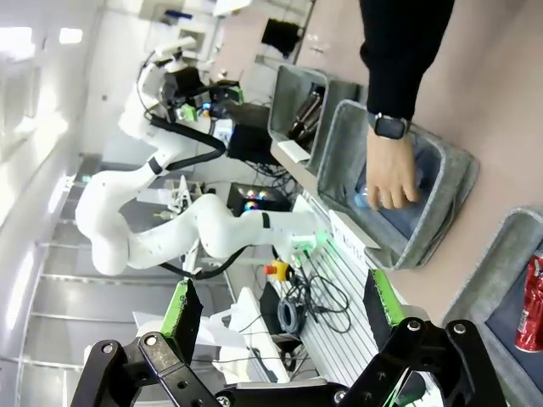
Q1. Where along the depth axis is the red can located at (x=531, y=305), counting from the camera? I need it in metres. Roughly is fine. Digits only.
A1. 0.28

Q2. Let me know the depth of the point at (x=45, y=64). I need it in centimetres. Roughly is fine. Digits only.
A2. 245

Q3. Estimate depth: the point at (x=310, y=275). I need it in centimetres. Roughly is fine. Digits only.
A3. 106

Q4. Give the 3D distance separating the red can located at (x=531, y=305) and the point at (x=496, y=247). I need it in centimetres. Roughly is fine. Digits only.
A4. 9

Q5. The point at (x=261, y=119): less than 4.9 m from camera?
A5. Yes.

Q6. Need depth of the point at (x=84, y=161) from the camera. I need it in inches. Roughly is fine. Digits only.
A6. 192

